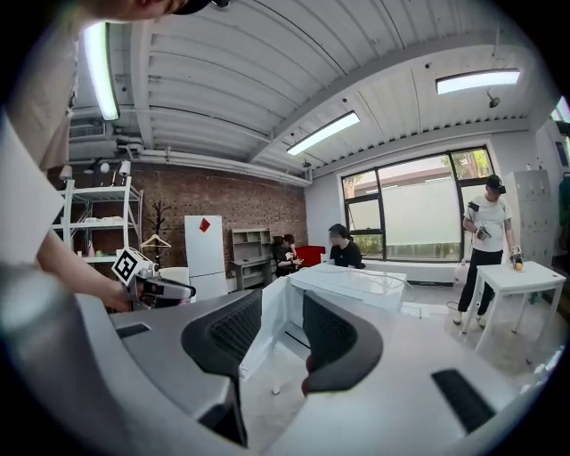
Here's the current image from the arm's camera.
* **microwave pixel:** Not in this picture.
* **white fridge (x, y):** (204, 255)
